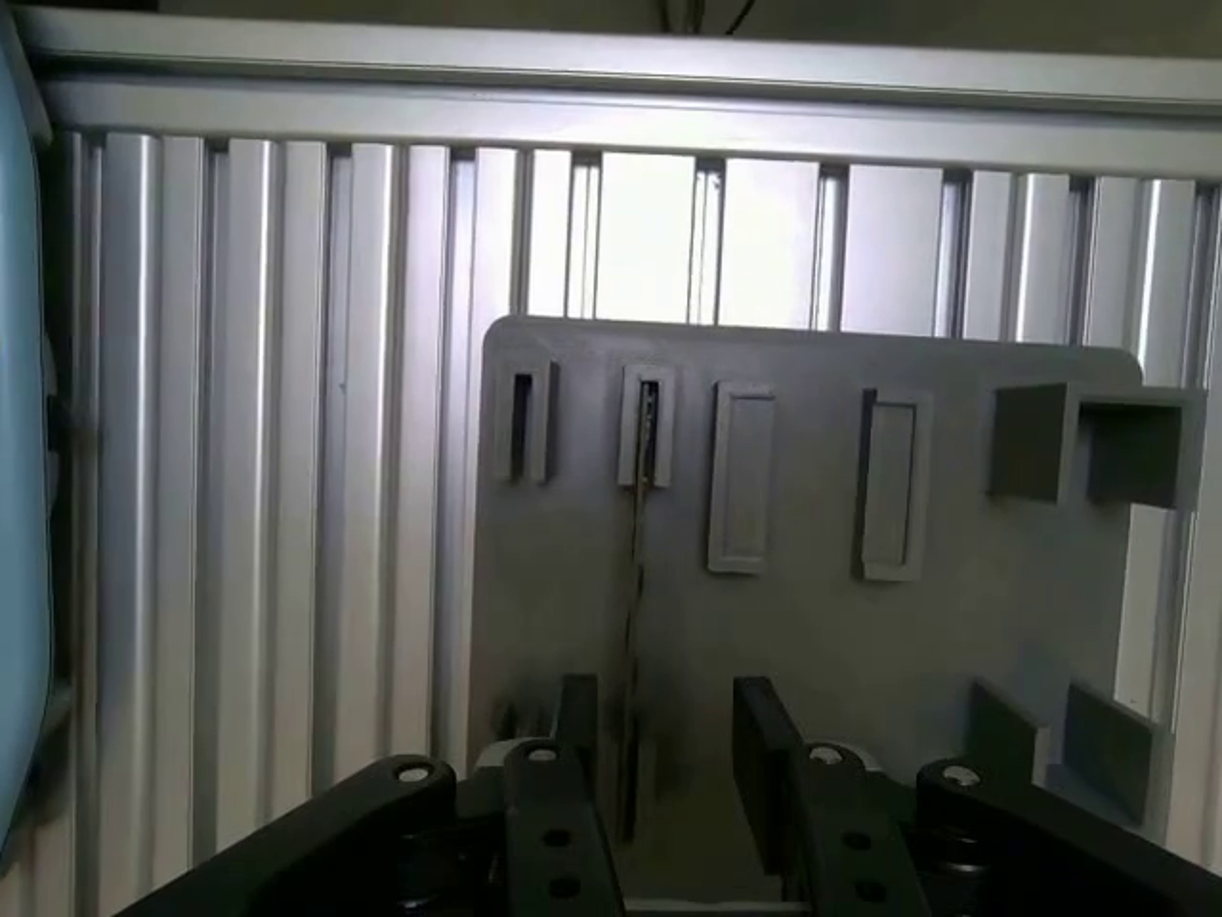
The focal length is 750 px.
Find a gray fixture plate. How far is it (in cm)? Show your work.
Location: (1007, 600)
Edges: (473, 601), (1118, 633)
Apparent size = √((1118 − 473)² + (633 − 601)²) = 646 px
Actual size ≈ 20.8 cm
Distance from the camera = focal length × actual size / apparent size = 750 × 20.8 / 646 = 24.1 cm
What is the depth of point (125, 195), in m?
0.242
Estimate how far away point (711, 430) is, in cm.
23.5
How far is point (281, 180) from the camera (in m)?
0.242
